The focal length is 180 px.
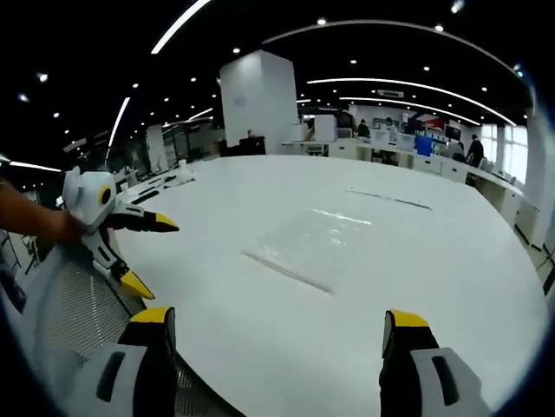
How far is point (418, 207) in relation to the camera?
420 mm

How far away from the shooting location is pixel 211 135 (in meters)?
5.106

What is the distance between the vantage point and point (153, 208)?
0.583 metres

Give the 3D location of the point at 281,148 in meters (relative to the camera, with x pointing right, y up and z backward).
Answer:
(0.049, 1.156, -2.716)

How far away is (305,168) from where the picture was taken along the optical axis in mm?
873

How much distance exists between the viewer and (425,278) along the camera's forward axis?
0.206 meters

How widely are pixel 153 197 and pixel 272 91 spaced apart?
8.432 ft

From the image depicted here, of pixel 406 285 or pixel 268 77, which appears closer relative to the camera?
pixel 406 285

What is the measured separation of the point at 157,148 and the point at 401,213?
21.168 ft

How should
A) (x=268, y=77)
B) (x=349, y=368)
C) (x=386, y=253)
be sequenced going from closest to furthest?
(x=349, y=368) < (x=386, y=253) < (x=268, y=77)

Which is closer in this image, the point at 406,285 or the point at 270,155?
the point at 406,285

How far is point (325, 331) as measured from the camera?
17.2 cm

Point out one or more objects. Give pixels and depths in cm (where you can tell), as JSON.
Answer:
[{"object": "bag", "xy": [307, 244], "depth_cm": 32.1}, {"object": "bare forearm", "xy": [30, 216]}]

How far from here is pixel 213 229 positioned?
1.299 ft

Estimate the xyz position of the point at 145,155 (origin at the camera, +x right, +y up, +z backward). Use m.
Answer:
(-4.263, 2.142, -4.452)

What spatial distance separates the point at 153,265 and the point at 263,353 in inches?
10.57

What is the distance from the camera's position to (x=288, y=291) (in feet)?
0.760

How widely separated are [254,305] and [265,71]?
10.104 feet
